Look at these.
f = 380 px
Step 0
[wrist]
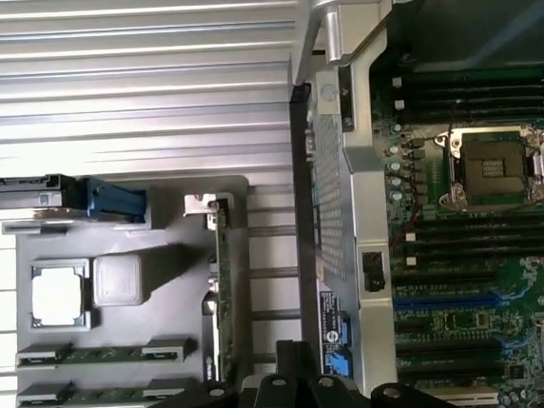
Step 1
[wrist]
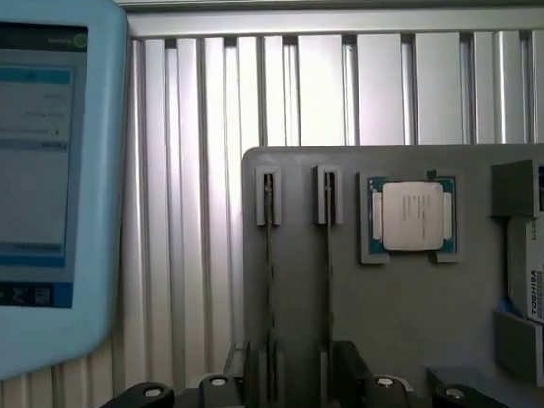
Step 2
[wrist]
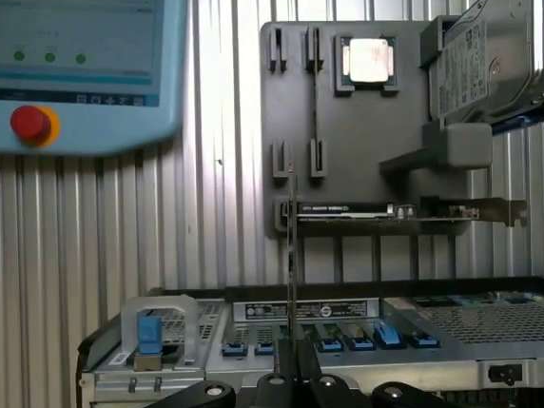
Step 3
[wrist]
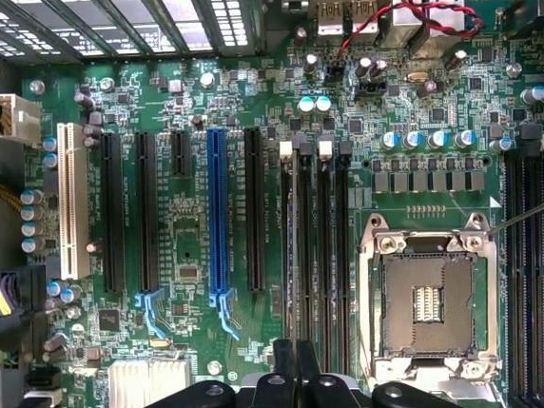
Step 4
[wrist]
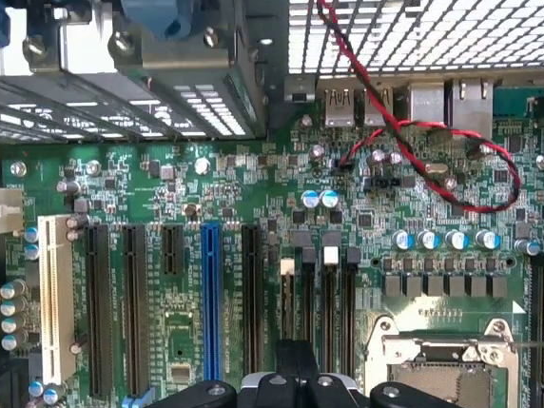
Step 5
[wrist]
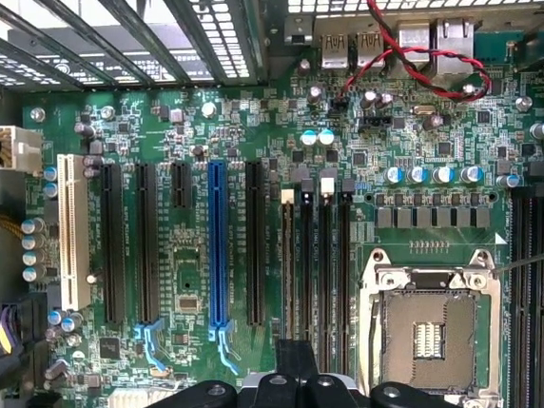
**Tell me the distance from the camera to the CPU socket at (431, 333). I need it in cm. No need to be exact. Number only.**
21

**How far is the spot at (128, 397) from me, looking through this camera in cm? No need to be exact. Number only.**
21

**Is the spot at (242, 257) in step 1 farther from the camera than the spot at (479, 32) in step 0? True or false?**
false

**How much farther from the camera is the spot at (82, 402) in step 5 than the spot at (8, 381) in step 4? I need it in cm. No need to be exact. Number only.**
3

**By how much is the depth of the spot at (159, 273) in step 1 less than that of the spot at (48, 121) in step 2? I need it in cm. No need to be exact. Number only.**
8

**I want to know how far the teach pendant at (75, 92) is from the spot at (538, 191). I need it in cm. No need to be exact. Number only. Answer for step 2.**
47

